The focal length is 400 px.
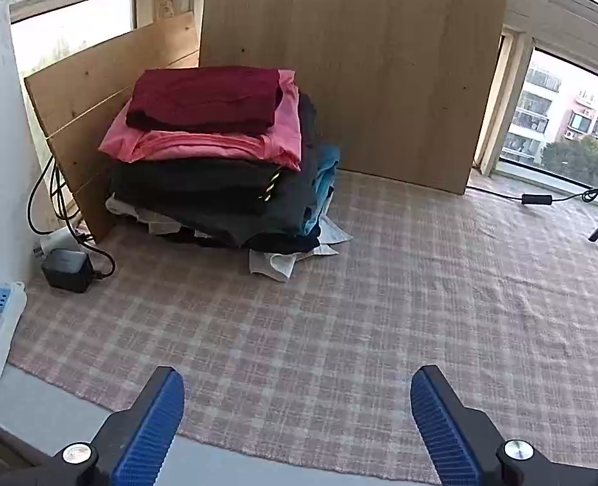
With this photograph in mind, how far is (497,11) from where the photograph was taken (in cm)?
52.1

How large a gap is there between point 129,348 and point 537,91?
2.820 ft

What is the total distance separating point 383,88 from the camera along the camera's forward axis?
2.033 feet

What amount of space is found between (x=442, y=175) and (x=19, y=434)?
29.70 inches

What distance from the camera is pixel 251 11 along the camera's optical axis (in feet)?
1.91

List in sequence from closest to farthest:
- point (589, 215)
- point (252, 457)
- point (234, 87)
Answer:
point (252, 457), point (234, 87), point (589, 215)

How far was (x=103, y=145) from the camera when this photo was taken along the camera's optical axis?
1.453ft

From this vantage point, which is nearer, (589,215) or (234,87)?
(234,87)

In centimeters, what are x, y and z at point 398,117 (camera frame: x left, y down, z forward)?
(-16.9, -21.5, 64.1)

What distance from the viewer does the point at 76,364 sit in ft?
1.28

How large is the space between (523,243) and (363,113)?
14.35 inches

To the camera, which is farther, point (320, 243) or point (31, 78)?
point (320, 243)

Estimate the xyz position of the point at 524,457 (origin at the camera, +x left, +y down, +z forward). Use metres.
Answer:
(-0.052, 0.048, 0.071)

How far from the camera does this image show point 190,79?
50.4 cm

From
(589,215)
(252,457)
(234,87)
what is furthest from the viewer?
(589,215)

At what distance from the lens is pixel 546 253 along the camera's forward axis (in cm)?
61.6

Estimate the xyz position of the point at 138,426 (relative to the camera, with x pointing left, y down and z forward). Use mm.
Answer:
(40, 46, 86)

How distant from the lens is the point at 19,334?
406 millimetres

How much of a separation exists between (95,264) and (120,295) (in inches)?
2.91

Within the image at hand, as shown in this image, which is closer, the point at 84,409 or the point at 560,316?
the point at 84,409

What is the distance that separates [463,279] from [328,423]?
303 millimetres

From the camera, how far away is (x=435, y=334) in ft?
1.55

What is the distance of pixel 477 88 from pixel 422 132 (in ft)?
0.42
